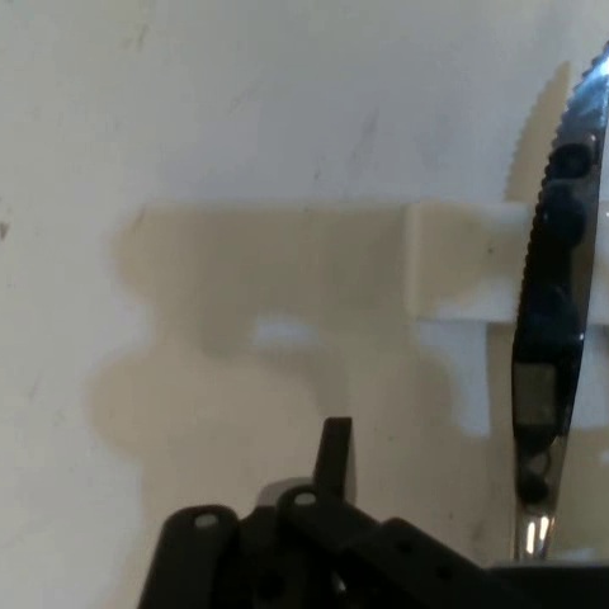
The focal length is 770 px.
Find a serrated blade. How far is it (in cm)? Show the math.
Location: (558, 273)
Edge pixels: (522, 291), (587, 300)
Apparent span = √((587 − 522)² + (300 − 291)²) = 66 px
Physical span ≈ 1.6 cm
Distance = focal length × physical span ÷ apparent span = 770 × 1.6 ÷ 66 = 18.7 cm
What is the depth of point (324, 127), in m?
0.21
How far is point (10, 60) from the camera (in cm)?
21.3
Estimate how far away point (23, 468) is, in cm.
22.3
